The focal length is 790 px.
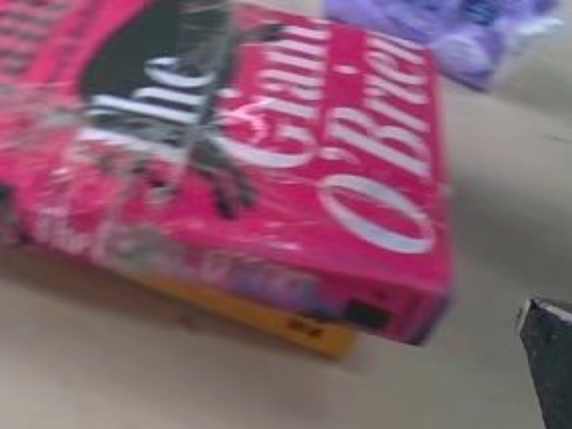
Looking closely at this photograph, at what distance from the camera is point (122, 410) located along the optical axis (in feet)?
0.737

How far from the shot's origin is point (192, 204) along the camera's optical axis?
9.25 inches

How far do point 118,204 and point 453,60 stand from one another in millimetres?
305

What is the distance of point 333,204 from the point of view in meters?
0.253

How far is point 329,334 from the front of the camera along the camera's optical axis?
10.66 inches

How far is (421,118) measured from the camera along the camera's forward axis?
0.304m

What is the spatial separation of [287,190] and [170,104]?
0.053 meters

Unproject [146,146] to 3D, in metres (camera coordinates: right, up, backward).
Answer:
(-0.044, 0.021, -0.250)

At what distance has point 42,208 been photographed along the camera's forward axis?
221 mm

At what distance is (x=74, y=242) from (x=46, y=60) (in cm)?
8.0

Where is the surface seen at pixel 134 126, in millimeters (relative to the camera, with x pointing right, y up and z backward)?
(-49, 28, -256)

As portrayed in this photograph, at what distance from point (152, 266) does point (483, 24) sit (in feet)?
1.016

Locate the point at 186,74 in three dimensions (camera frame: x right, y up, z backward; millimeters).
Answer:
(-36, 50, -287)

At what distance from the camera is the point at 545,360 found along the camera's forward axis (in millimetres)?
101

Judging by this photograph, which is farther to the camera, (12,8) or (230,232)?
(12,8)

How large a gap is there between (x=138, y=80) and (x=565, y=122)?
29.3 cm

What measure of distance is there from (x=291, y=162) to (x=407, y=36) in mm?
253

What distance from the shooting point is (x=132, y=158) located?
0.243 meters

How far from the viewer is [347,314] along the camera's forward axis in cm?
24.0
